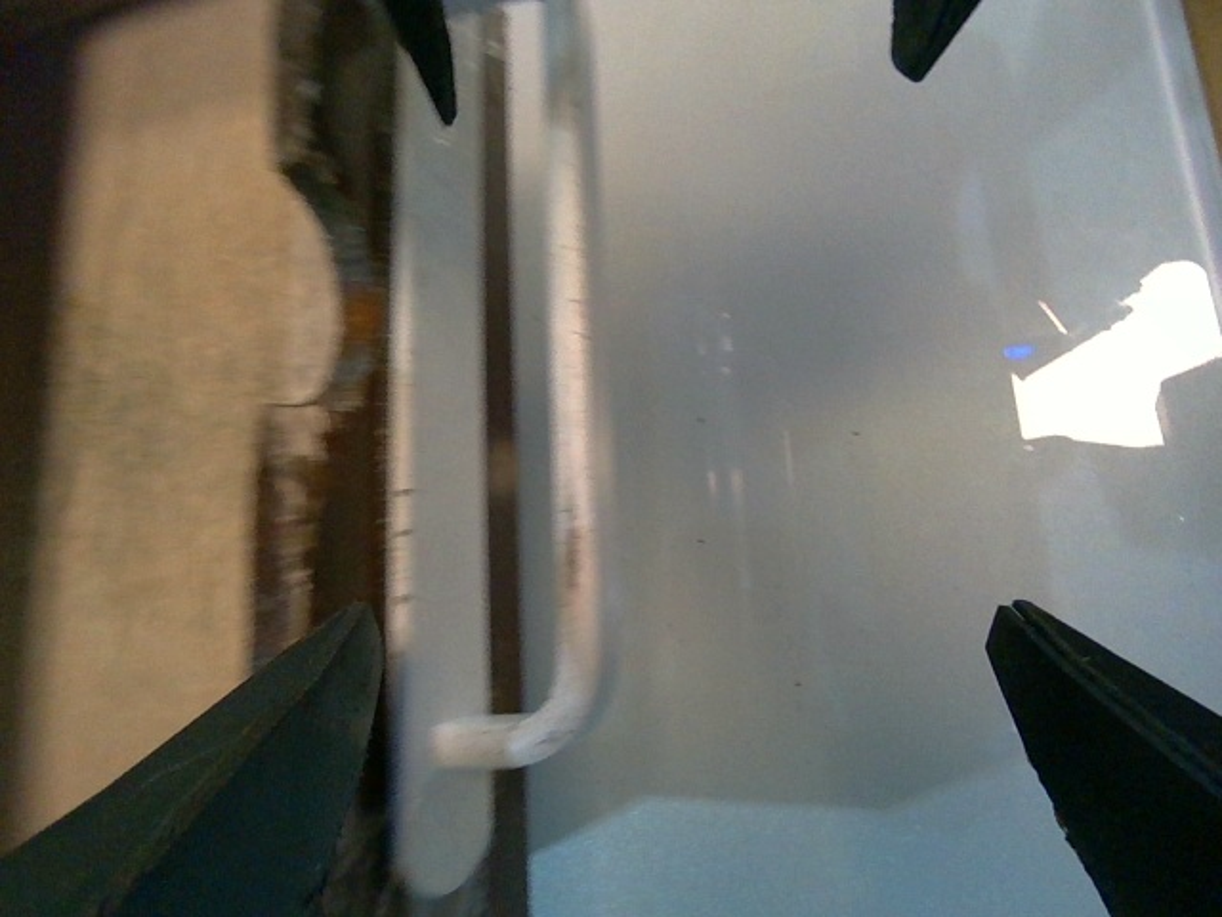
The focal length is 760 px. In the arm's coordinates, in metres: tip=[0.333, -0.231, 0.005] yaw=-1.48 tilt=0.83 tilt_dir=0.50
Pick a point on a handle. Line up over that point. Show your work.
Handle: pixel (493, 744)
Going straight down, the gripper lands at: (835, 641)
Gap right in the image ≈ -0.037 m
Gap up in the image ≈ -0.019 m
Image right, in the arm's axes = (cos(yaw), sin(yaw)) = (cos(-1.48), sin(-1.48)) = (0.091, -0.996)
Image up, in the arm's axes = (-sin(yaw), cos(yaw)) = (0.996, 0.091)
Move = gap right * image right + gap up * image up = -0.037 * (0.091, -0.996) + (-0.019) * (0.996, 0.091) = (-0.022, 0.035) m
New position = tip + move = (0.333, -0.231) + (-0.022, 0.035) = (0.311, -0.196) m
Length of the move = sqrt((-0.022)^2 + 0.035^2) = 0.041 m
Lined up before the move (within 0.02 m)? 0.041 >= 0.02, so no
